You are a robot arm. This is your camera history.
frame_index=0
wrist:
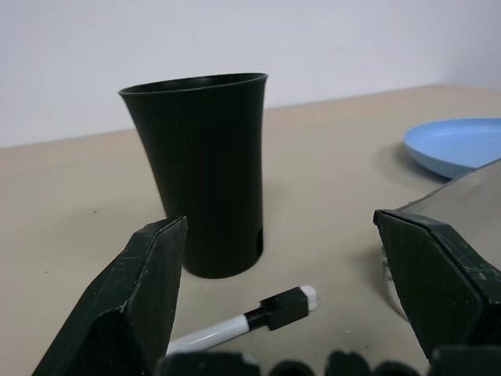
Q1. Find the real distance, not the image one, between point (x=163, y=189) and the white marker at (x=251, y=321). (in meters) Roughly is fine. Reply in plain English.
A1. Between point (x=163, y=189) and the white marker at (x=251, y=321), the distance is 0.09m.

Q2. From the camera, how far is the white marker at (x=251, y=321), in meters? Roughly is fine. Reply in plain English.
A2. The z-distance from the camera to the white marker at (x=251, y=321) is 0.16m.

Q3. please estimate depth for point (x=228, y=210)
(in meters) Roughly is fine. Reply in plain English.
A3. The range from the camera to point (x=228, y=210) is 0.19m.

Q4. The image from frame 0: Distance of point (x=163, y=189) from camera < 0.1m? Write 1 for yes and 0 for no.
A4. 0

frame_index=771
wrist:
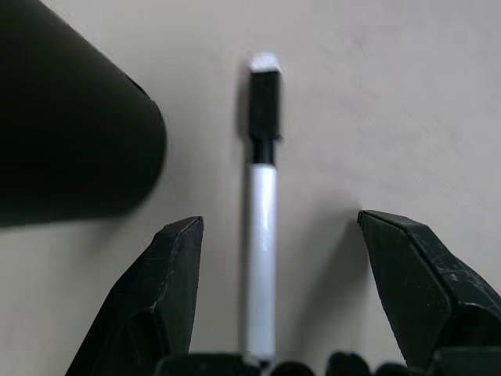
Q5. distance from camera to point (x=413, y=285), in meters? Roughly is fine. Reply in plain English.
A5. Looking through the camera, point (x=413, y=285) is about 0.07m away.

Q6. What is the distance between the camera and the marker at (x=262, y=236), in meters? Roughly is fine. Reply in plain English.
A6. The marker at (x=262, y=236) appears at a camera distance of 0.11m.

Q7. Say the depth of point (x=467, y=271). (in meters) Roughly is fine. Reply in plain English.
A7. Looking through the camera, point (x=467, y=271) is about 0.06m away.

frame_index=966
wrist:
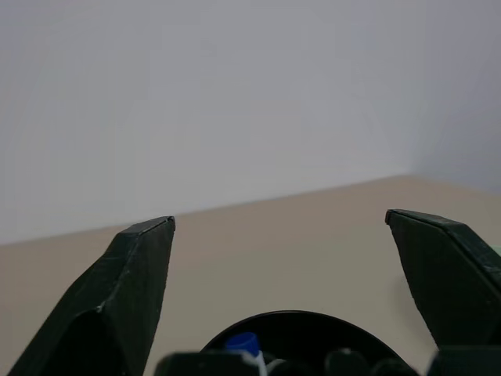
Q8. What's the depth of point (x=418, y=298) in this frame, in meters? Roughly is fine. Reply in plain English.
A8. Point (x=418, y=298) has a depth from the camera of 0.09m.

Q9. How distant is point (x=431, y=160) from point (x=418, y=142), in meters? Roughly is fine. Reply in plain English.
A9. The 3D distance between point (x=418, y=142) and point (x=431, y=160) comes to 0.07m.

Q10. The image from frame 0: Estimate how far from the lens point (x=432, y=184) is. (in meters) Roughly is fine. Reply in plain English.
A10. The distance from the camera to point (x=432, y=184) is 0.29m.

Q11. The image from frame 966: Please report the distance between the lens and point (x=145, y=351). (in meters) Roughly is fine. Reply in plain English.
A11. Relative to the camera, point (x=145, y=351) sits at a depth of 0.07m.

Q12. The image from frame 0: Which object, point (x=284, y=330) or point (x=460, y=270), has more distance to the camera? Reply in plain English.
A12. Given point (x=284, y=330) and point (x=460, y=270), the farther one from the lens is point (x=284, y=330).

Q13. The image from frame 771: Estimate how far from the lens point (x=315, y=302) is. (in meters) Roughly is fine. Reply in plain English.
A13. By my estimate, point (x=315, y=302) is 0.11m from the camera.

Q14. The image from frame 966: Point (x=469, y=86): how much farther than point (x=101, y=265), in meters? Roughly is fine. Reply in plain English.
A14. Point (x=469, y=86) is more remote from the camera than point (x=101, y=265) by 0.74m.

